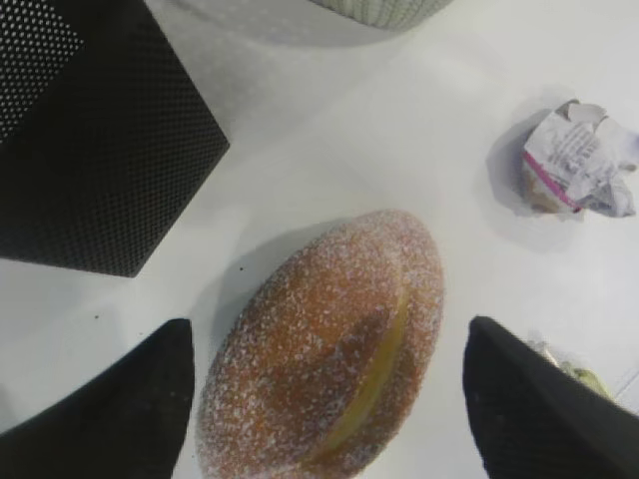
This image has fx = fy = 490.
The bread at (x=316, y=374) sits 0.141 metres from the camera.
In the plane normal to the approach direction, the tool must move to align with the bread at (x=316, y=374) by 0.004 metres to the left and 0.018 metres down.
